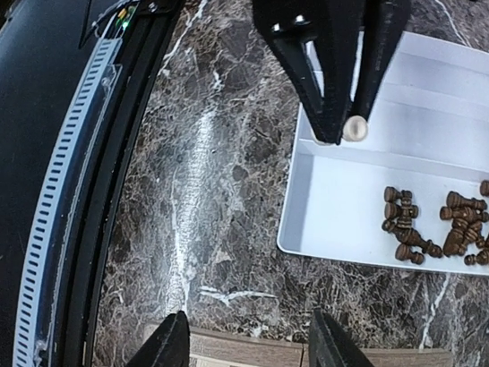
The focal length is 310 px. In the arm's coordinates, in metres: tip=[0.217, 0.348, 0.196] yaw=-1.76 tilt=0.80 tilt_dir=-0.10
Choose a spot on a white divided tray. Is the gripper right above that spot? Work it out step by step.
White divided tray: pixel (448, 132)
Going straight down, the gripper lands at: (270, 298)
Gap right in the picture ≈ 0.207 m
Gap up in the picture ≈ 0.159 m
Picture right, in the arm's axes = (cos(yaw), sin(yaw)) = (cos(-1.76), sin(-1.76)) = (-0.188, -0.982)
Picture up, in the arm's axes = (-sin(yaw), cos(yaw)) = (0.982, -0.188)
Move = gap right × picture right + gap up × picture up = 0.207 × (-0.188, -0.982) + 0.159 × (0.982, -0.188) = (0.117, -0.233) m
Target = tip + move = (0.217, 0.348) + (0.117, -0.233) = (0.334, 0.115) m
Distance to move = √(0.117² + (-0.233)²) = 0.261 m
Lined up (within 0.02 m)? 0.261 ≥ 0.02, so no
